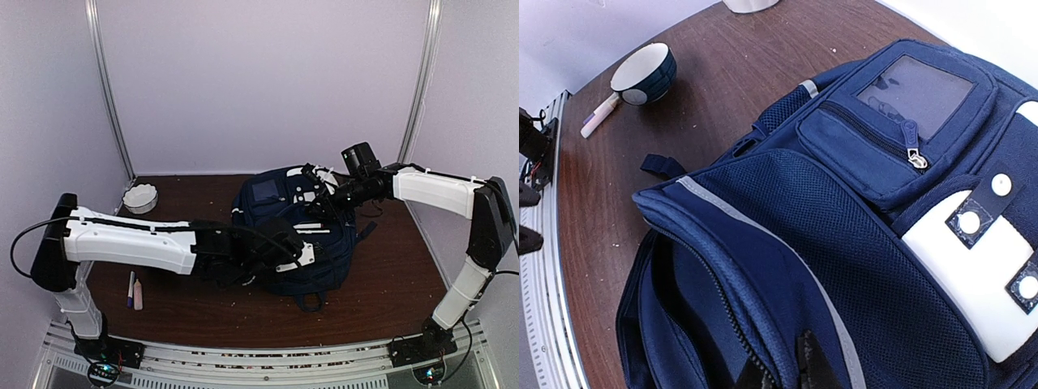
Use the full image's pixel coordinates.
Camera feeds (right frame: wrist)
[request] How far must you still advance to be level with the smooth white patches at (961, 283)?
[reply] 1.3 in.
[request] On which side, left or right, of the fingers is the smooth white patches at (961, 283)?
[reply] Right.
